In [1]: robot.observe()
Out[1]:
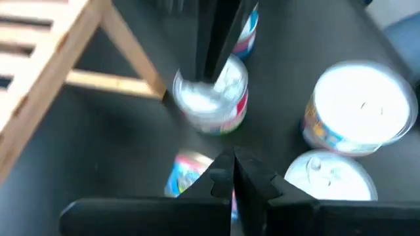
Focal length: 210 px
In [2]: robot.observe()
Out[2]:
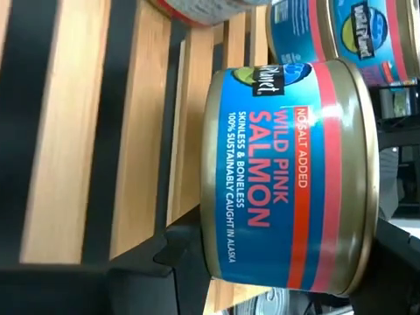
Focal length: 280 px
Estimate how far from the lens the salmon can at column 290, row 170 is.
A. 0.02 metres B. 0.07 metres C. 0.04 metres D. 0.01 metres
B.
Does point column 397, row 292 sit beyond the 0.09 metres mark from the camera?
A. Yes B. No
B.
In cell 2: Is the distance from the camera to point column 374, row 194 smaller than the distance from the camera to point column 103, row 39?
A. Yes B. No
A.
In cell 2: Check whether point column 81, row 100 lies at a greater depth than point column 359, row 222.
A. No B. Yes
B.
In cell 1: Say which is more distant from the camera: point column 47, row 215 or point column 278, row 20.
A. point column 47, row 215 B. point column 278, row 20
B.
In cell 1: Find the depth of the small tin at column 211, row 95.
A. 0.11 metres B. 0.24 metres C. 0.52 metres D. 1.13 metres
B.
